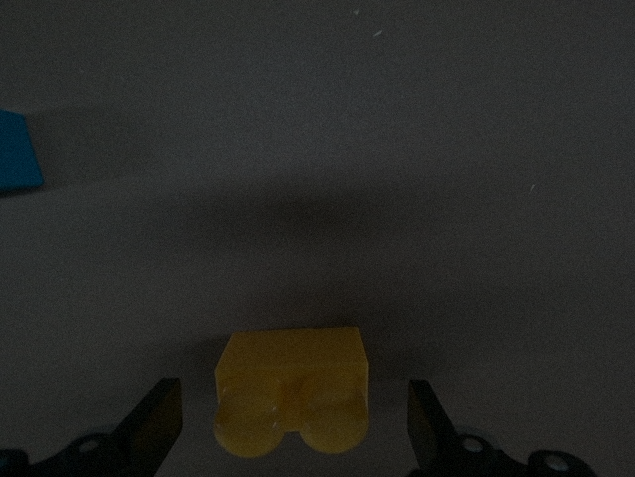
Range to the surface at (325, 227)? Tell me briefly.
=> Maybe 183 millimeters.
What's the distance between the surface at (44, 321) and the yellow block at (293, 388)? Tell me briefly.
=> About 128 millimeters, straight-line.
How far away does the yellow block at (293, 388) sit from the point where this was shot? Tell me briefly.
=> Roughly 155 millimeters from the viewpoint.
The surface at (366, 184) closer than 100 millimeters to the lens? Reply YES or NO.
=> NO
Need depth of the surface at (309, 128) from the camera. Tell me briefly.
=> Roughly 174 millimeters from the viewpoint.
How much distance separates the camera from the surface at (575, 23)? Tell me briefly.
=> About 171 millimeters.
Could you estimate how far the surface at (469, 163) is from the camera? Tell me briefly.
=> Roughly 180 millimeters from the viewpoint.
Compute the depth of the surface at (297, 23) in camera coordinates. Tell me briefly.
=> The camera is 166 millimeters from the surface at (297, 23).
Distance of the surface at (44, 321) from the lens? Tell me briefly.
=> 185 millimeters, roughly.
